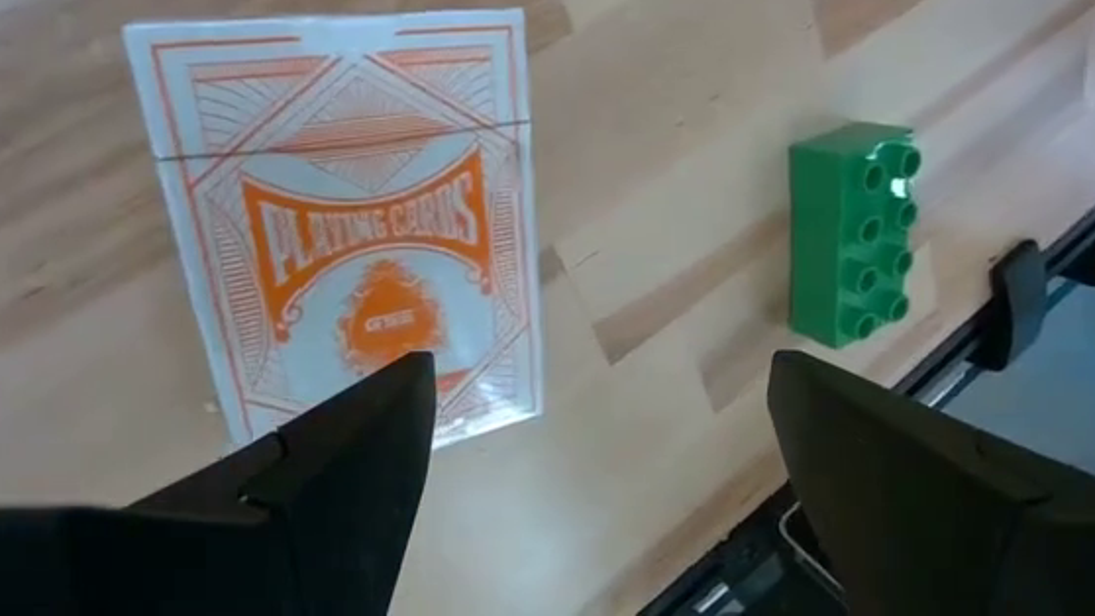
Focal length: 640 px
the green brick at pixel (856, 232) grasp width (inches):
1.4
the green brick at pixel (856, 232) span (inches):
2.7
nearer item, the card pack at pixel (348, 222) vs the green brick at pixel (856, 232):
card pack
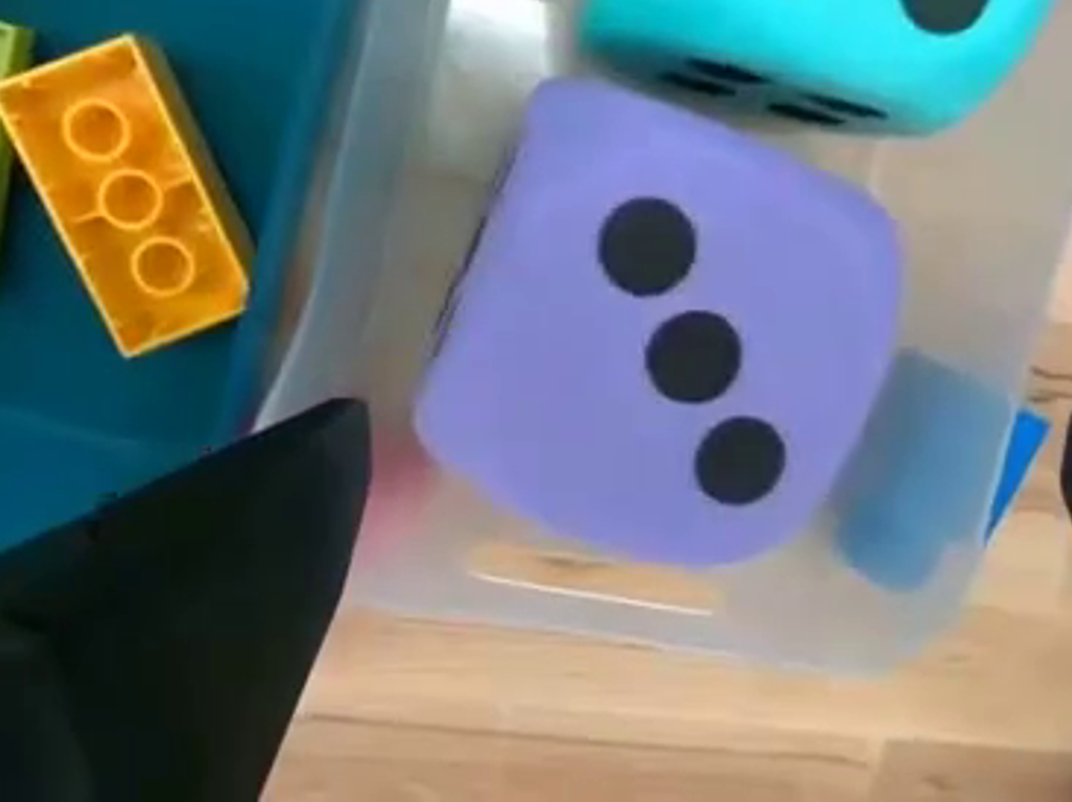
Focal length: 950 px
the purple die at pixel (663, 338) grasp width (inches):
3.1
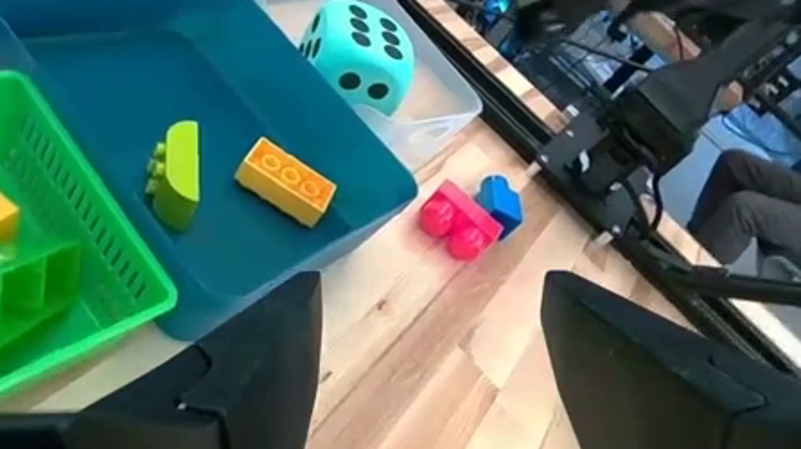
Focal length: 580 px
the orange brick at pixel (288, 175) grasp width (inches):
1.5
